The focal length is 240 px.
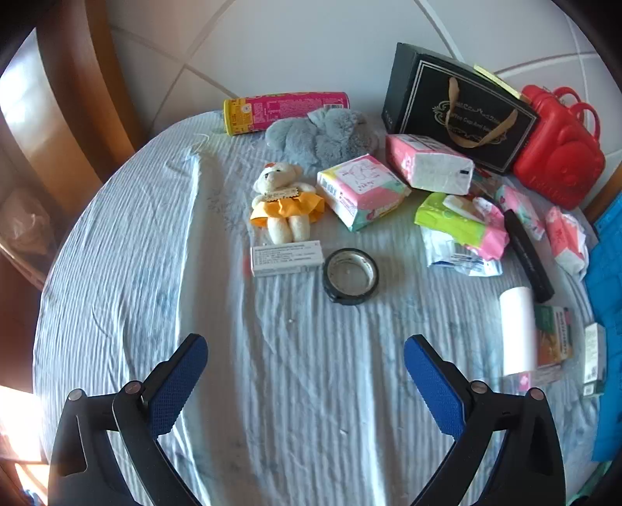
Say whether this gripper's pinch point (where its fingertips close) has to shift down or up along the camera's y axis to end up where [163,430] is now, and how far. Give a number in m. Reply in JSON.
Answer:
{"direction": "down", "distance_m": 0.023}

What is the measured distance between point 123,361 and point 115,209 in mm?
244

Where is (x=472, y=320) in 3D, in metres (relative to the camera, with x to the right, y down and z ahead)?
(0.194, 0.064, 0.228)

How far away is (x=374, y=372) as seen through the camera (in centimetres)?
20.5

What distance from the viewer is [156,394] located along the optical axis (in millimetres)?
61

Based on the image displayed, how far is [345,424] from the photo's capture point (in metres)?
0.182

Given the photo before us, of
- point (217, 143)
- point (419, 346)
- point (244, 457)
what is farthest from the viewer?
point (217, 143)

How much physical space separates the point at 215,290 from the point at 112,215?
0.249 metres

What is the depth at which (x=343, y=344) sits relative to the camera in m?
0.217

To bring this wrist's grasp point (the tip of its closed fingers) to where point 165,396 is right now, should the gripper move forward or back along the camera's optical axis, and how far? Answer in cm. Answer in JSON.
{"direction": "back", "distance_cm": 6.5}

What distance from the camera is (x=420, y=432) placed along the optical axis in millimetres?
175

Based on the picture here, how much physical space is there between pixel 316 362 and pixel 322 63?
49.8 cm

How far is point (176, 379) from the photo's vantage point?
0.075m

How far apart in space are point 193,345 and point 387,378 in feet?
0.597

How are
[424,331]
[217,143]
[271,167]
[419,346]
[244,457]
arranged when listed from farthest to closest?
[217,143], [271,167], [424,331], [244,457], [419,346]

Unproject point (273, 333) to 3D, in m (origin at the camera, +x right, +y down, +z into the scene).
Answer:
(-0.032, 0.064, 0.220)

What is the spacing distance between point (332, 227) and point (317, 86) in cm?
33.9

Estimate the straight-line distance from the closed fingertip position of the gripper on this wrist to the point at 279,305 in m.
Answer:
0.106

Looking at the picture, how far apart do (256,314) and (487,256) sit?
239 millimetres

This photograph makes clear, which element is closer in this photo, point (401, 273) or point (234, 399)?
point (234, 399)

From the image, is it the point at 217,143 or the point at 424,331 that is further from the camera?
the point at 217,143

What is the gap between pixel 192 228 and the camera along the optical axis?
0.267 m

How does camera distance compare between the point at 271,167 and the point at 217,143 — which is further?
the point at 217,143

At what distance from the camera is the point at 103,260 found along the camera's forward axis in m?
0.250

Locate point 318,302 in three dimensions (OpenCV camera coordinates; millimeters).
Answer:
(11, 36, 236)

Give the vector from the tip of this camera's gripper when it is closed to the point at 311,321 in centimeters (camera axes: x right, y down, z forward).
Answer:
(0.5, 1.8, 9.6)

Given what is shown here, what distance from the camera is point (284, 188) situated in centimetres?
27.0
